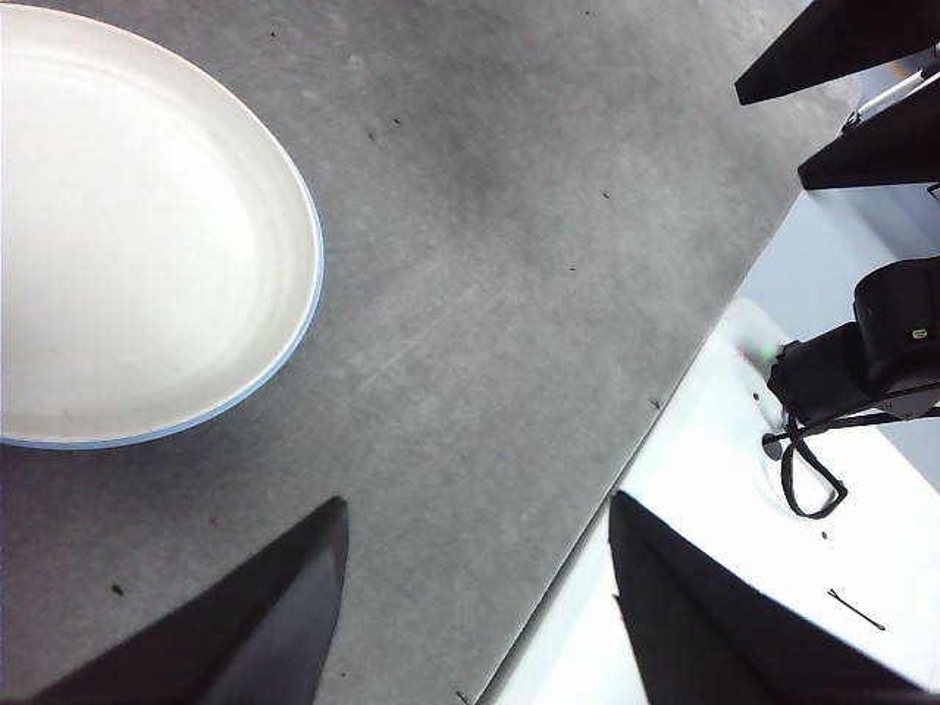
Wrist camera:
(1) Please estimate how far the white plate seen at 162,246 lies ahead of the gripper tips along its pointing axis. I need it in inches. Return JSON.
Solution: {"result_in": 8.0}
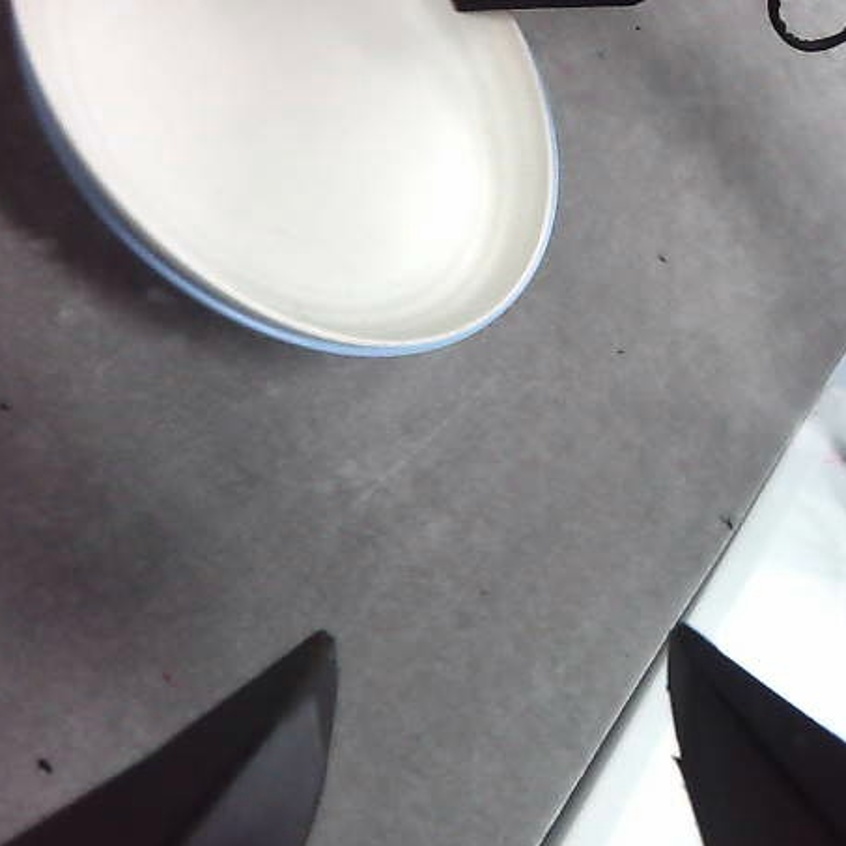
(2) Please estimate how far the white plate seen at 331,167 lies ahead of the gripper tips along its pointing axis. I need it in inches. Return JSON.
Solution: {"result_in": 10.7}
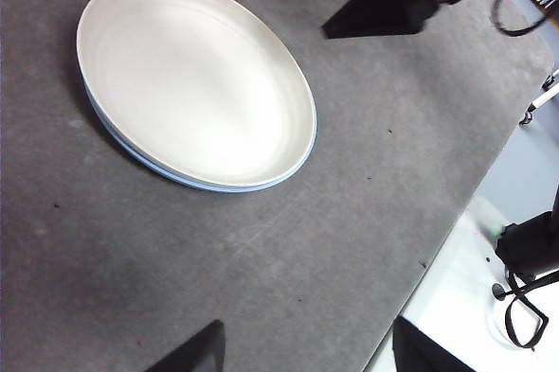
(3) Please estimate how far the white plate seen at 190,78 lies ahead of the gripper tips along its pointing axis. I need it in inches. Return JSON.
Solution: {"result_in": 12.1}
